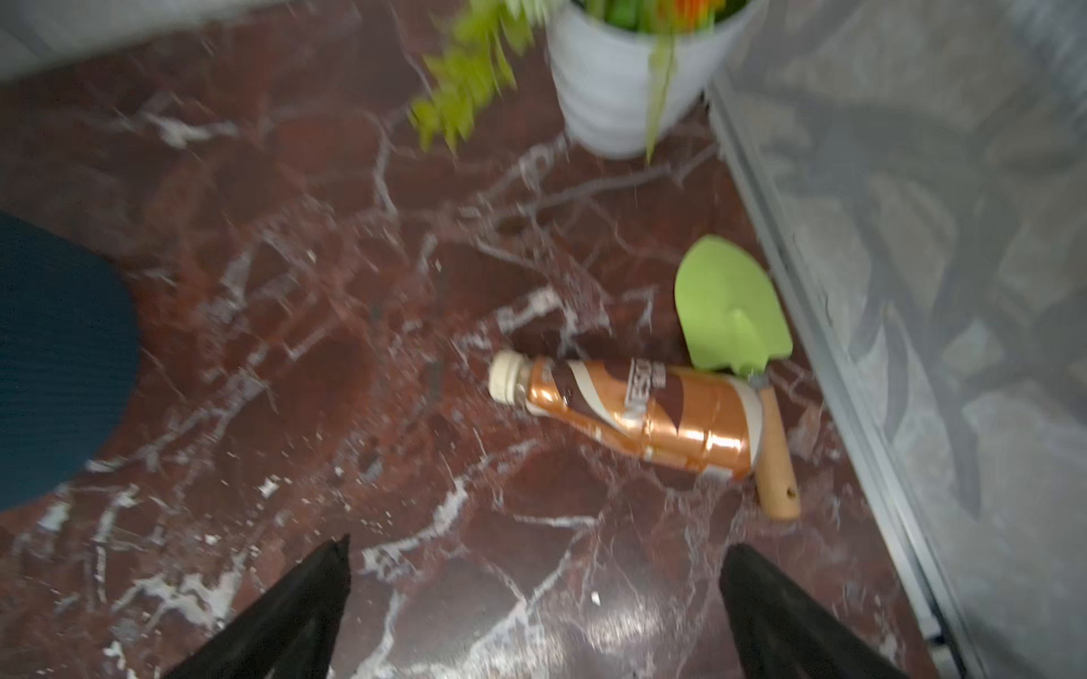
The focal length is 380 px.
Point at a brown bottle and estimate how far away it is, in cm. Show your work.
Location: (681, 418)
Endpoints: (489, 379), (761, 433)
Span in the image = sqrt((761 - 489)**2 + (433 - 379)**2) = 277 px
Physical span ~ 16.4 cm
Depth = focal length * physical span / span in the image = 380 * 16.4 / 277 = 22.5 cm
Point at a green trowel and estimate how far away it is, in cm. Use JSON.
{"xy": [734, 323], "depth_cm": 27.2}
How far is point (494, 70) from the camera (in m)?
0.21
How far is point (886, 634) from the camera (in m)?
0.25
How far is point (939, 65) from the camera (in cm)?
21.6
